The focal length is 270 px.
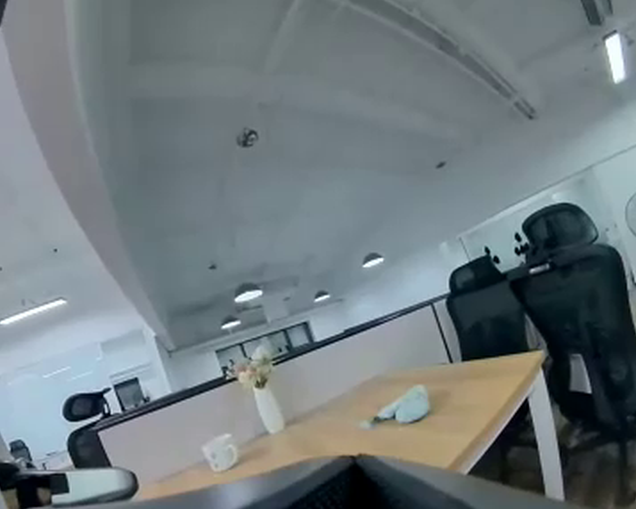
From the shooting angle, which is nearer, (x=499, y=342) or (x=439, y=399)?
(x=439, y=399)

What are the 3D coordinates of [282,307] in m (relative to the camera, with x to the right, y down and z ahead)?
(-1.007, 1.426, 7.370)

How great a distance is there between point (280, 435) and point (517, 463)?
1.254 meters

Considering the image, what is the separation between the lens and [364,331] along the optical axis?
127.2 cm

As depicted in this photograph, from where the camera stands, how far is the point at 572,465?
0.646 meters

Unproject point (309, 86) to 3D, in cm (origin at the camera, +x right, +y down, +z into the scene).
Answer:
(-13.2, -182.5, 282.6)

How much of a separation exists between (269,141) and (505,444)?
3722 mm

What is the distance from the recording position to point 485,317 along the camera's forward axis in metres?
1.298

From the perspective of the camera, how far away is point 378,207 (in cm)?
548.6

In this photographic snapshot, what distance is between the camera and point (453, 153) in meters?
4.607

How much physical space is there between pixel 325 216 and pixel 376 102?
7.786 feet

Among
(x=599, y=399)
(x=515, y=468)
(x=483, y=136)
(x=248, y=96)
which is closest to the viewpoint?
(x=599, y=399)

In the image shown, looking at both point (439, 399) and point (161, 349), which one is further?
point (161, 349)

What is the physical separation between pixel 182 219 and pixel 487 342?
4.163 meters

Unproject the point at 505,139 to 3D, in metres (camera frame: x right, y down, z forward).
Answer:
(3.318, -2.310, 4.265)

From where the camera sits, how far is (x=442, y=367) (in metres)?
0.889

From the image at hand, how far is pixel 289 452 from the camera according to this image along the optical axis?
607 mm

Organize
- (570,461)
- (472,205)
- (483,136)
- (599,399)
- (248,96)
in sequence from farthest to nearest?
(472,205) > (483,136) > (248,96) > (570,461) > (599,399)

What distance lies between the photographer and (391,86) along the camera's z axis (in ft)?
10.018

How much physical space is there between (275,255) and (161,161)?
10.405ft

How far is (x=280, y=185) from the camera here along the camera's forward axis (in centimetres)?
414.6

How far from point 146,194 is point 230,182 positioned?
1098 mm

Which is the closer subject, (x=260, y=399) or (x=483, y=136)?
(x=260, y=399)
